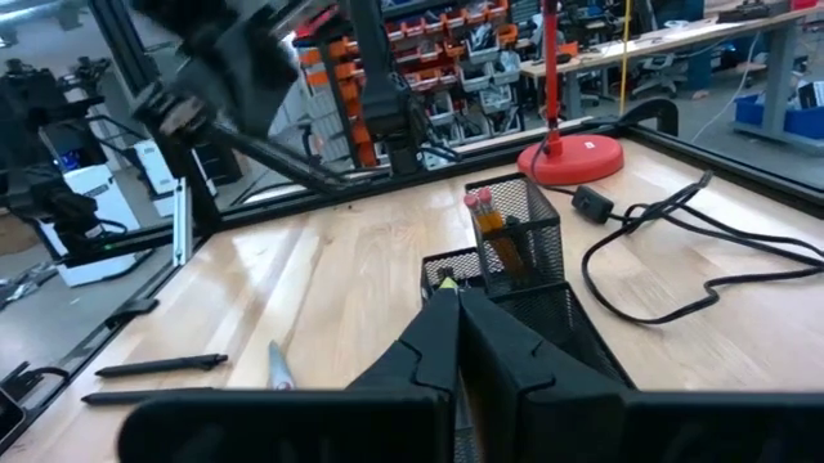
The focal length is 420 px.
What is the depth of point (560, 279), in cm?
31.3
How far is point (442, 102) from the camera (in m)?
2.053
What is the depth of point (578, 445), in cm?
4.1
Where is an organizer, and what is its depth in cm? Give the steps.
Location: (531, 236)
Edges: (477, 240), (559, 224)
Apparent span = √((559 - 477)² + (240 - 224)²) = 84 px
True span ≈ 5.9 cm
Distance from the camera = focal length · true span / apparent span = 420 · 5.9 / 84 = 29.5 cm
